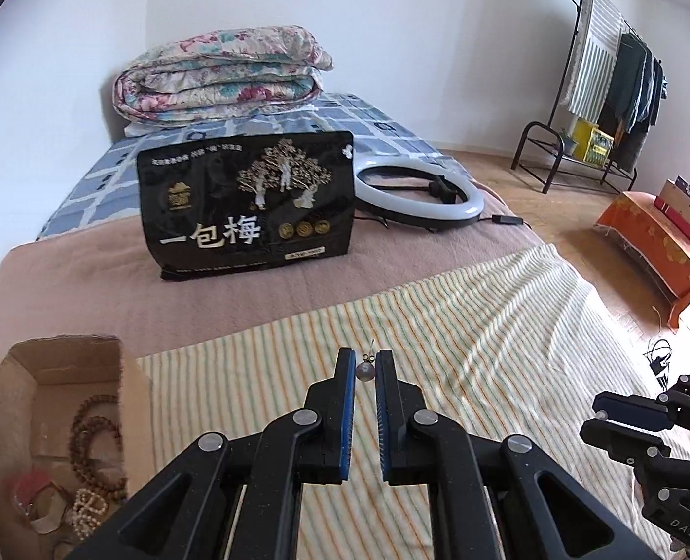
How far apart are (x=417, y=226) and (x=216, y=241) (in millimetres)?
268

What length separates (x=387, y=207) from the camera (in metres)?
0.414

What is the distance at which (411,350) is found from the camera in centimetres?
27.8

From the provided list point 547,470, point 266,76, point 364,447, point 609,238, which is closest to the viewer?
point 547,470

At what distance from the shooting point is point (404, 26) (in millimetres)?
1130

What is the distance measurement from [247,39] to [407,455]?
3.459 ft

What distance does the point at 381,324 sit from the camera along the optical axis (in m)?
0.297

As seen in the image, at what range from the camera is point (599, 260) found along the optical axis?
1058 millimetres

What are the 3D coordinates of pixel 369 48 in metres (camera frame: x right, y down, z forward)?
(0.104, -1.159, 1.197)

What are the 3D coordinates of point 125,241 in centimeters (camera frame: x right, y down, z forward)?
(-32.2, -5.6, 35.7)

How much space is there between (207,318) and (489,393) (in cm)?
28.6

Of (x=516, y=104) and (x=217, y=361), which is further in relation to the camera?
(x=516, y=104)

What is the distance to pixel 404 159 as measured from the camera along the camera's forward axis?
1.904 feet

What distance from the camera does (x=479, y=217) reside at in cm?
45.5

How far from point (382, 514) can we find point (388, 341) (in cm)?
16.0

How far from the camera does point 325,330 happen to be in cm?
28.7

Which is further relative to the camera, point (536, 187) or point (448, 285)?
point (536, 187)

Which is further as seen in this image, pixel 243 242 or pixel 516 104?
pixel 516 104

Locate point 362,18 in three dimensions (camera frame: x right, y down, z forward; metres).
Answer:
(0.062, -1.268, 1.069)

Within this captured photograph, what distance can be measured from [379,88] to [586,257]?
1330mm

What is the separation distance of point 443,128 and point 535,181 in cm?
69.4

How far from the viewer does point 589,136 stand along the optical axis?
4.422ft

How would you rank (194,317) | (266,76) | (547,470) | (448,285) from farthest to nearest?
1. (266,76)
2. (448,285)
3. (194,317)
4. (547,470)
